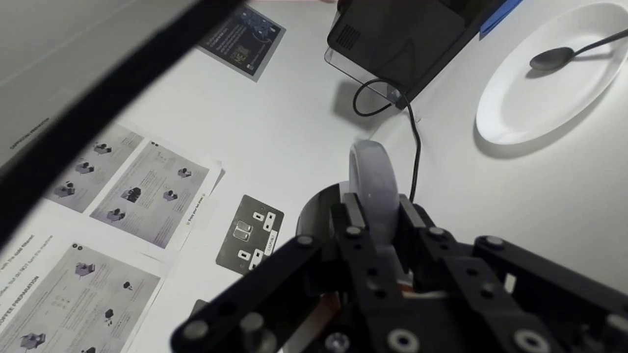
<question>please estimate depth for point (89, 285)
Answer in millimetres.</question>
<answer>429</answer>
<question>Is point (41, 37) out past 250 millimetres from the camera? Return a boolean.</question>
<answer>True</answer>
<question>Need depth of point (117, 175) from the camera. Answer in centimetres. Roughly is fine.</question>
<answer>52</answer>
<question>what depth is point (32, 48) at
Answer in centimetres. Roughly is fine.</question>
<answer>54</answer>
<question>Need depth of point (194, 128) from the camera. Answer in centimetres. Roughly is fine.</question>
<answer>65</answer>
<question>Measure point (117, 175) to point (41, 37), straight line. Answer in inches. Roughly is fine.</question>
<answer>10</answer>
